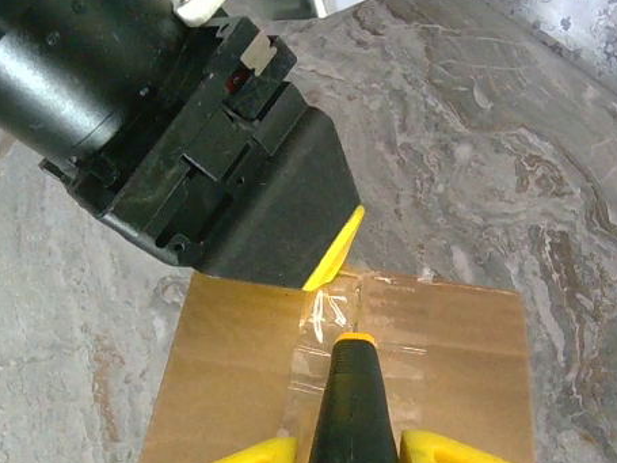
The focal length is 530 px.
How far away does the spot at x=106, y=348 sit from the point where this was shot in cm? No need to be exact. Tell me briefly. 35 cm, roughly.
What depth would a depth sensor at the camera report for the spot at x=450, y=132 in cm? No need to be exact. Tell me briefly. 47 cm or so.
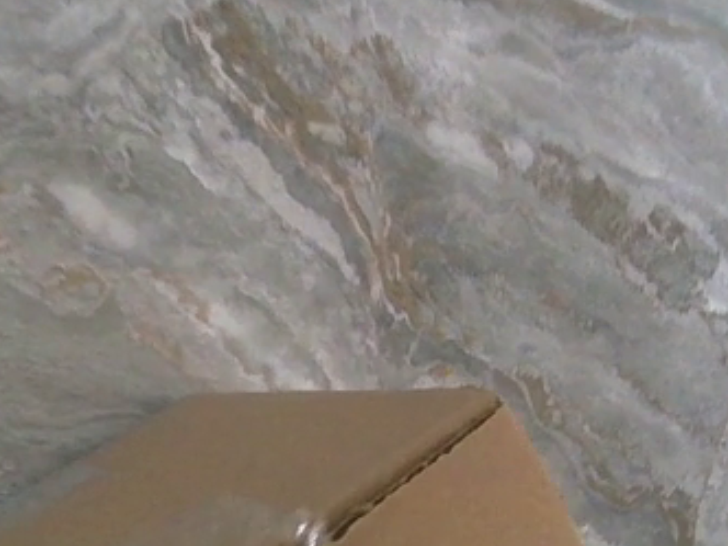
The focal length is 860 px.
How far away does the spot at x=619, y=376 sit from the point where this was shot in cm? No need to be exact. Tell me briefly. 39 cm, roughly.
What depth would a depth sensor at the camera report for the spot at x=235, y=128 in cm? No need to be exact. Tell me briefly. 31 cm or so.
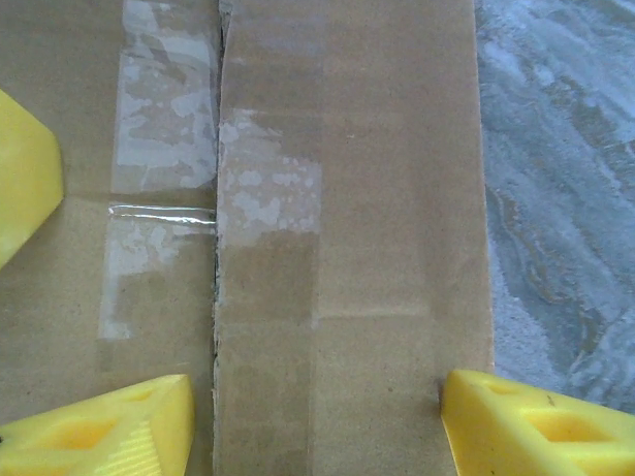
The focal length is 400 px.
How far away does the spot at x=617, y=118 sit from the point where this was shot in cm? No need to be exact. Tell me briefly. 29 cm, roughly.
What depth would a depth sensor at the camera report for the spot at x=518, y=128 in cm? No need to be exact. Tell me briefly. 28 cm or so.
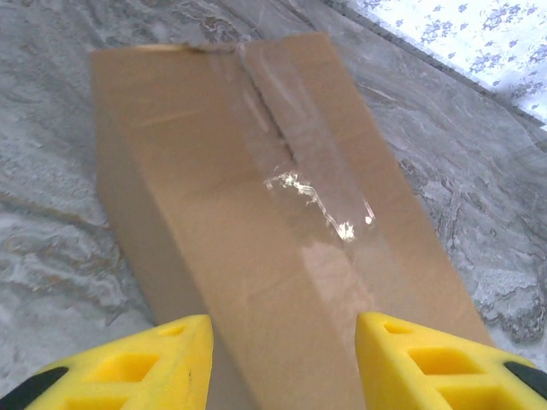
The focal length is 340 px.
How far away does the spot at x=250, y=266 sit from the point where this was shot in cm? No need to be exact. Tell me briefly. 13 cm, roughly.
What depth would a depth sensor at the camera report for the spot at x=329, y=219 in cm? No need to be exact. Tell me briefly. 16 cm or so.
